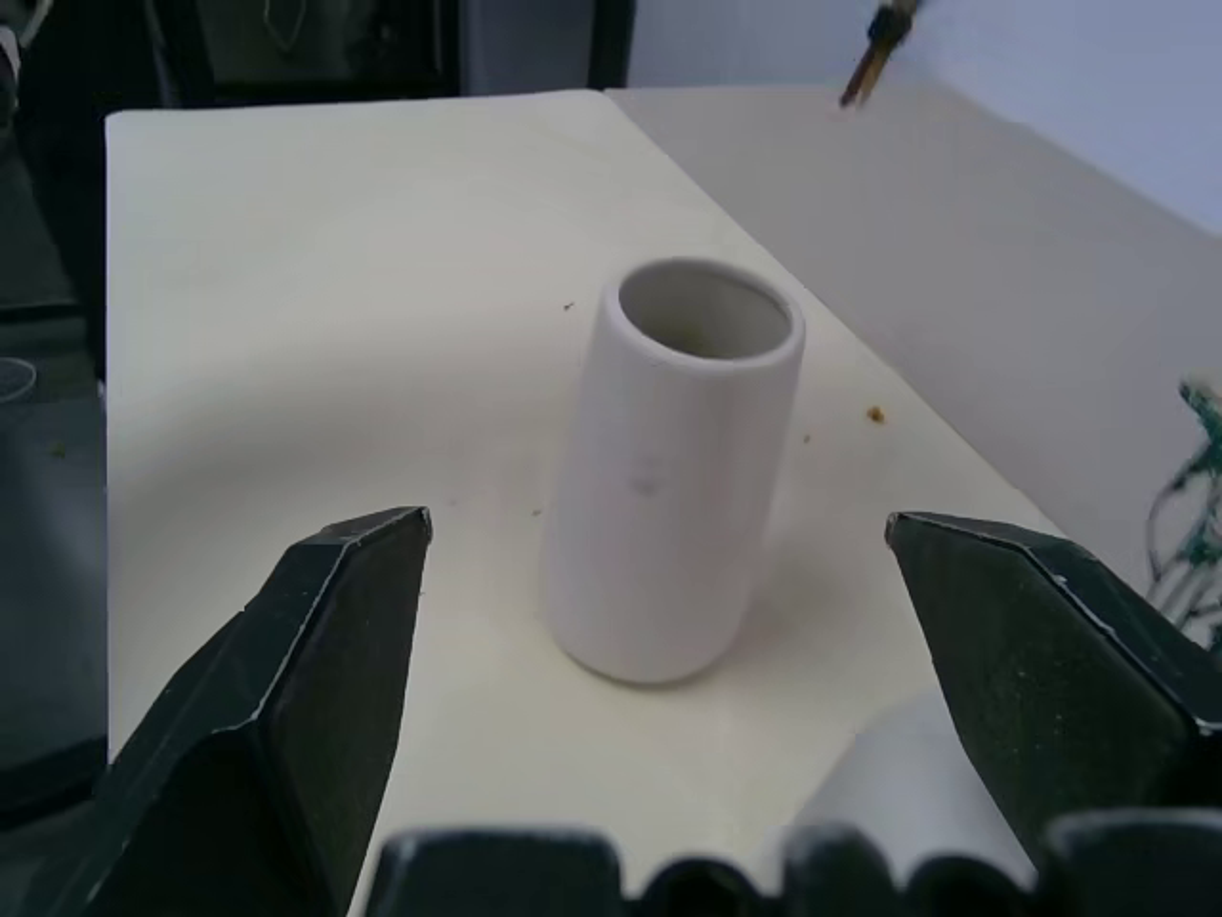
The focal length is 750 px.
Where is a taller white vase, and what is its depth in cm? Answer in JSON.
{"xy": [690, 381], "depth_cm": 19.9}
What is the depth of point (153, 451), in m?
0.333
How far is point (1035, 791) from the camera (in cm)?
7.4
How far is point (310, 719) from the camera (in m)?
0.064
